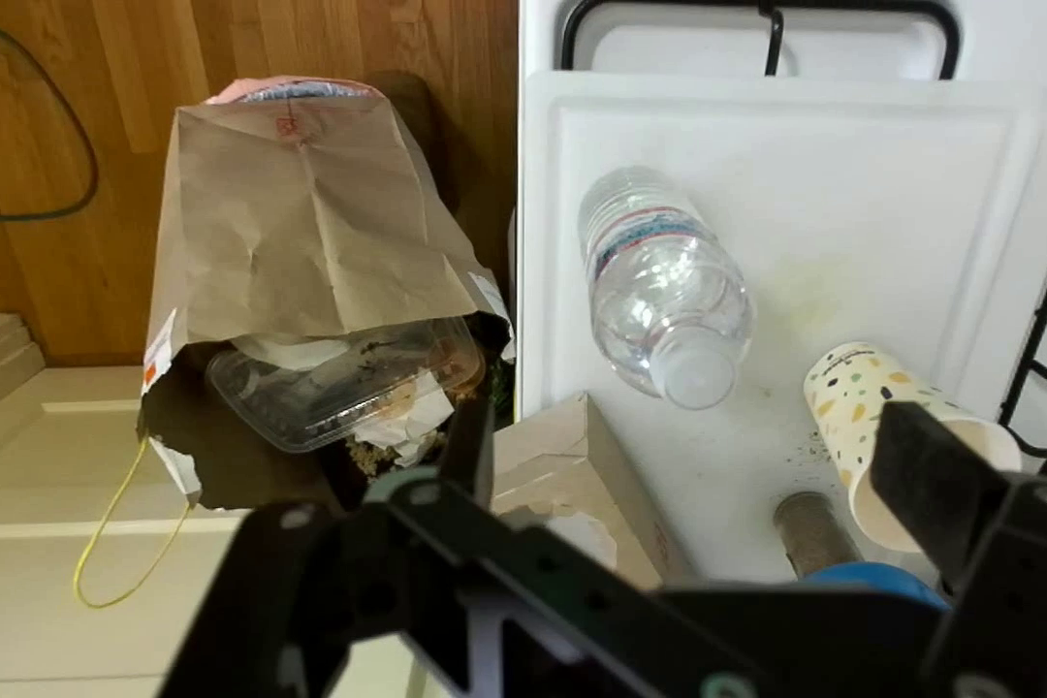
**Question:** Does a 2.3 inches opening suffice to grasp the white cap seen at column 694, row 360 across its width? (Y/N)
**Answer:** Y

